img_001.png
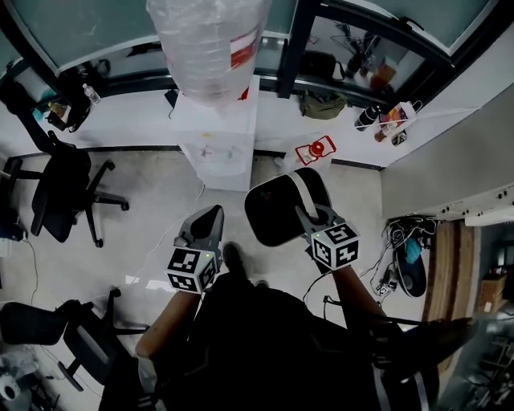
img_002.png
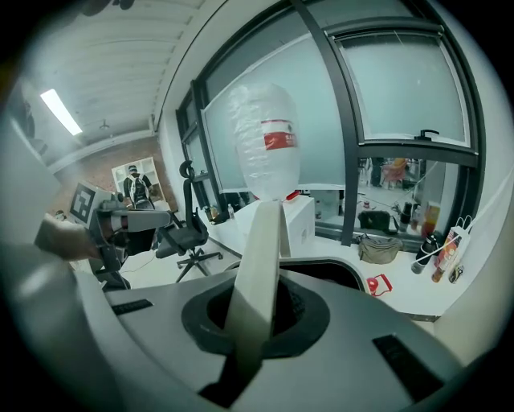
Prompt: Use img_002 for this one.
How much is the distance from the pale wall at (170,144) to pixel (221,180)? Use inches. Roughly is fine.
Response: 58 in

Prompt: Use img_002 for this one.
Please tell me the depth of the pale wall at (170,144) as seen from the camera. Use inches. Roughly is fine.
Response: 76 in

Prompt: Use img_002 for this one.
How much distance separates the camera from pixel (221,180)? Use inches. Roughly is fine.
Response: 69 in

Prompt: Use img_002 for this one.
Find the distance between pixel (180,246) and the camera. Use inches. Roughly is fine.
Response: 40 in

